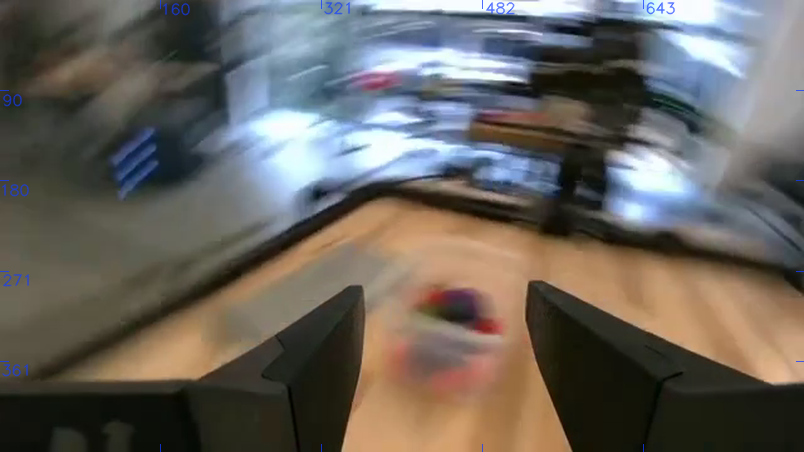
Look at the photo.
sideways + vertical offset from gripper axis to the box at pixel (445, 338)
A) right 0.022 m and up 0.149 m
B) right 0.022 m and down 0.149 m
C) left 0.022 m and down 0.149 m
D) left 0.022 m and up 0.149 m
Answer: B
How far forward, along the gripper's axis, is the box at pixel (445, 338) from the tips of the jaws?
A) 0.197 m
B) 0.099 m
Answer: A
